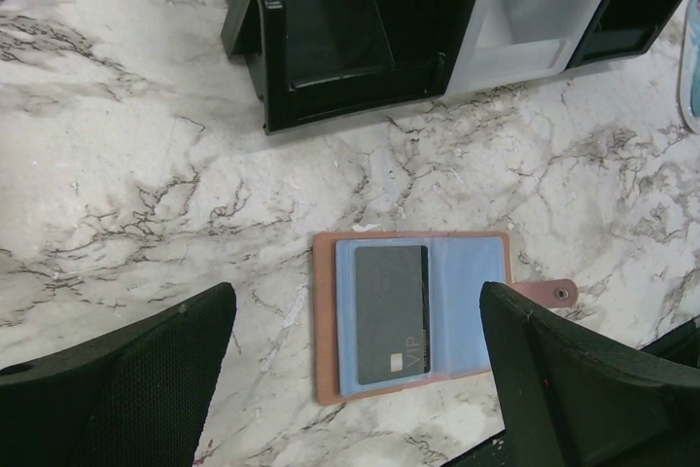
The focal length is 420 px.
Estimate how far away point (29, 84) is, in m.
0.20
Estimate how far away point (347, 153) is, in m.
0.27
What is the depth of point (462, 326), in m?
0.30
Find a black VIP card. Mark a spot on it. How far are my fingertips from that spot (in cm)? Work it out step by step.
Where the fingertips would meet: at (357, 291), depth ≈ 14.9 cm
Black VIP card: at (390, 267), depth ≈ 27.1 cm
Forward = object depth - fingertip depth = 27.1 - 14.9 = 12.2 cm
Right of the fingertips ≈ 1.5 cm
Down from the fingertips ≈ 0.0 cm
Straight-line distance = √(forward² + right² + down²) = √(12.2² + 1.5² + 0.0²) = 12.3 cm
